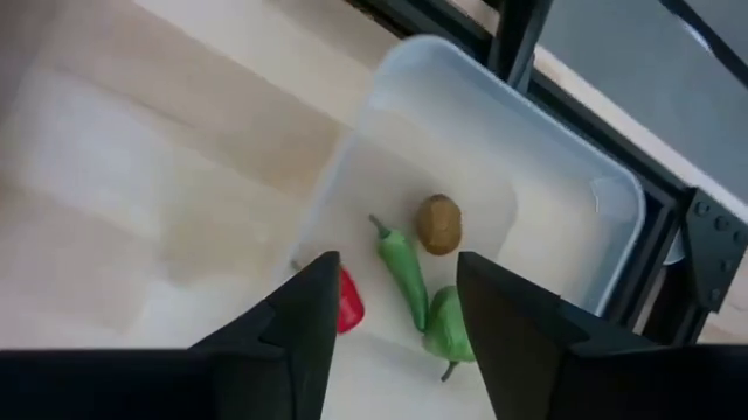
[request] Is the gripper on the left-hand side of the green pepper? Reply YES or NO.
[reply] YES
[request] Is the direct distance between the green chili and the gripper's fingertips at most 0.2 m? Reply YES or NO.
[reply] YES
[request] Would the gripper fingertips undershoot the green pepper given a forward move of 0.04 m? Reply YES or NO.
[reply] YES
